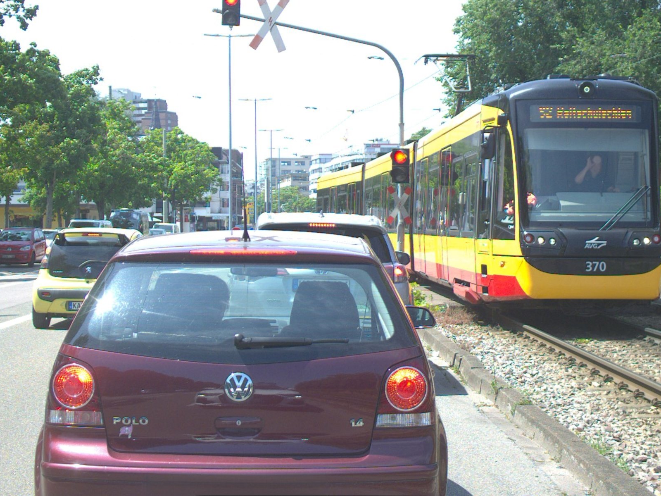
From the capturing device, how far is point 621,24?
6904 cm

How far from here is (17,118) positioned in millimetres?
56517

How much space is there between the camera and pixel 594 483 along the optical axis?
8.48m

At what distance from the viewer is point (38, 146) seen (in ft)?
207

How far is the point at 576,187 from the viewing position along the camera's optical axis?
69.4 ft

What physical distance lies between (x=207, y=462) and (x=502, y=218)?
52.4 feet

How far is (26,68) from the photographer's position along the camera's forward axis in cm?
5400

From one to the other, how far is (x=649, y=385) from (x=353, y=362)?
27.1ft

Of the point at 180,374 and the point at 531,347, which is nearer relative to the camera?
the point at 180,374

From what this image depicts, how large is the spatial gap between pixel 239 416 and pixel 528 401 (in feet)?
22.1

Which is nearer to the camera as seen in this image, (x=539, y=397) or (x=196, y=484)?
(x=196, y=484)

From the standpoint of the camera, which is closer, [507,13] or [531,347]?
[531,347]

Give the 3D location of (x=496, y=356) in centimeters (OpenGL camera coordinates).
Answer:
(192, -124, -1638)

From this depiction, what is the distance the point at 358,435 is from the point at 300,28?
2518 centimetres

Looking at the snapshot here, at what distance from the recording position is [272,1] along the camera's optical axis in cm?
2992

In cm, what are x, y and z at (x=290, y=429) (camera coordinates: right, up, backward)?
(-15, -66, -517)

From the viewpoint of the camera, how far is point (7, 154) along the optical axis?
61.5 meters

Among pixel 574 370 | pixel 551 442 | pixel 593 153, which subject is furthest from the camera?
pixel 593 153

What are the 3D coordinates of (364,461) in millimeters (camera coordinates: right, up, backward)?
(123, -778, -5205)

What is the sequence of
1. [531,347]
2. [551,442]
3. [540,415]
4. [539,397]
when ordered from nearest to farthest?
[551,442]
[540,415]
[539,397]
[531,347]

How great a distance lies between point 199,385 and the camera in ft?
17.0

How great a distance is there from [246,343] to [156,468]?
67 centimetres

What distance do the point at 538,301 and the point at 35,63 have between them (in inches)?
1459
